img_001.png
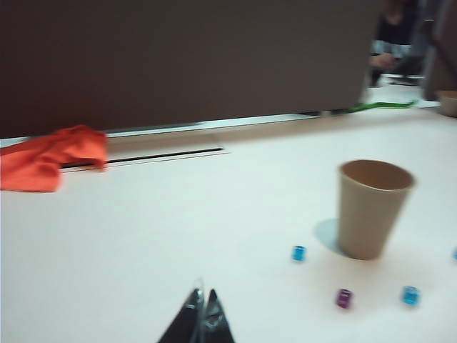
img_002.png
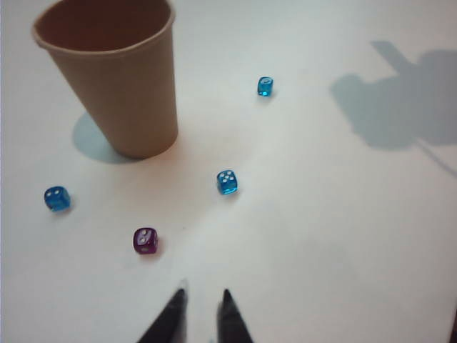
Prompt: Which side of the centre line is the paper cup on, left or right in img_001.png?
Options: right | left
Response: right

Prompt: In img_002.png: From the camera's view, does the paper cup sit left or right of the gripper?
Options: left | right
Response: left

